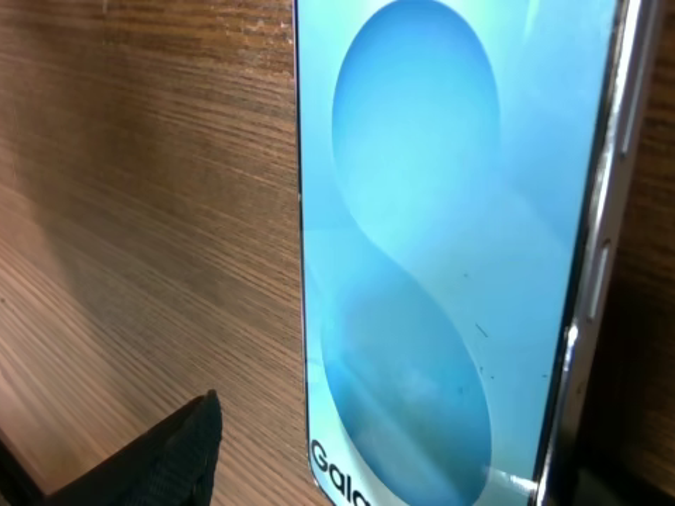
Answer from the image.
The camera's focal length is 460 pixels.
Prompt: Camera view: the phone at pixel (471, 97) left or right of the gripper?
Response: right

